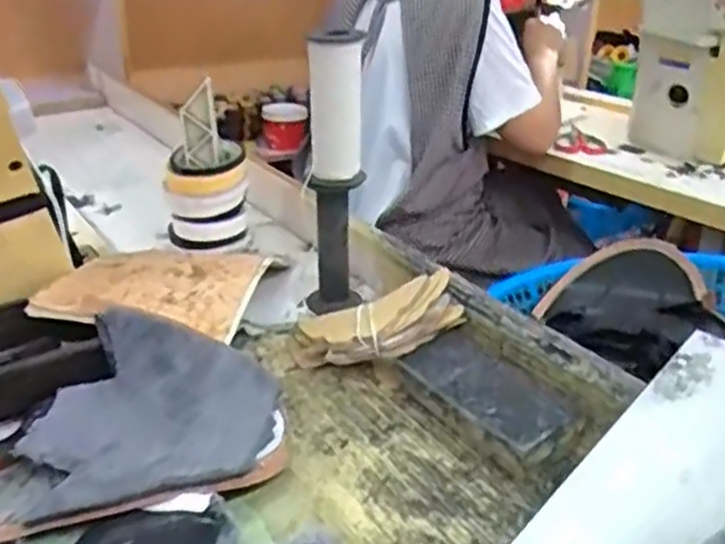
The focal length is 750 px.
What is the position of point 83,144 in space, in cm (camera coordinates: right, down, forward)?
(-48.3, -22.0, 129.3)

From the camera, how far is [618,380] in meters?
0.58

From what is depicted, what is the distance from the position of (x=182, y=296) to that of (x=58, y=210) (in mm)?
159

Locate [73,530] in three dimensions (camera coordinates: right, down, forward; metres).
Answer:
(-0.197, 0.176, 0.509)

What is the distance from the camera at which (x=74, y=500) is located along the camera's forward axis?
0.52 metres

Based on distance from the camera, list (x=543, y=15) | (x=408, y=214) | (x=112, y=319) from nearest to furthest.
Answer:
1. (x=112, y=319)
2. (x=408, y=214)
3. (x=543, y=15)

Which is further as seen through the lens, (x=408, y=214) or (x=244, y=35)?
(x=244, y=35)

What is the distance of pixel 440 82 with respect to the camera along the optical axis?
3.927ft

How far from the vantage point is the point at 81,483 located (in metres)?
0.53

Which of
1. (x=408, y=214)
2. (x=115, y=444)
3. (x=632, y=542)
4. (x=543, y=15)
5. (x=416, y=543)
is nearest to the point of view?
(x=632, y=542)

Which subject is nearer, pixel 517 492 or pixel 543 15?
pixel 517 492

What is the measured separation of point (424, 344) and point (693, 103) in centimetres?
87.6

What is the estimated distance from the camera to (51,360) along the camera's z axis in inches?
26.03

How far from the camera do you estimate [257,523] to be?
0.54 meters

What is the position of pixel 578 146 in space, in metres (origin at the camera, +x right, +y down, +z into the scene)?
(0.405, -0.235, 1.402)

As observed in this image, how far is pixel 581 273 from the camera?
1.14m

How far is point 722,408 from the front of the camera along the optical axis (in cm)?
50.1

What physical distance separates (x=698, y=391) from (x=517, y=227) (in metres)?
0.90

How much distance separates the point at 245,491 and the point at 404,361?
0.19 meters

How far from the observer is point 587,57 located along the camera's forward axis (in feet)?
7.87

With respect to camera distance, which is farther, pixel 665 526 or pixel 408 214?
pixel 408 214

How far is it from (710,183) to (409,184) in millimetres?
498

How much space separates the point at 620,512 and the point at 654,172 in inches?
39.04
